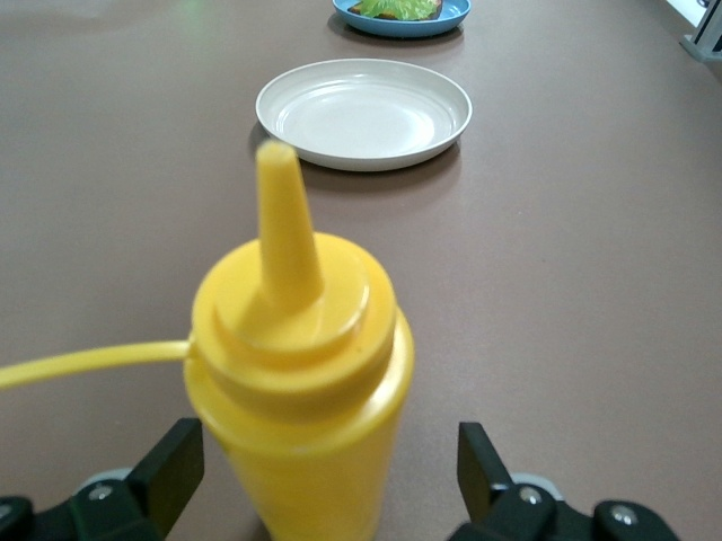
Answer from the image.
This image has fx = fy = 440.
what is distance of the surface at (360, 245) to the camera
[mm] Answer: Close to 302 millimetres.
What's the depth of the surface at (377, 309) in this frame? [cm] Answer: That's 7.6 centimetres.
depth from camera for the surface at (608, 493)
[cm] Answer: About 19.5 centimetres from the camera.
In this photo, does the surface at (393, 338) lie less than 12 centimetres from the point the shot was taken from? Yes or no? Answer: yes
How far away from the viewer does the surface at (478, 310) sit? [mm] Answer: Close to 265 millimetres.
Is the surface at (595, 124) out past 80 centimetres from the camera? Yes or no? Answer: no
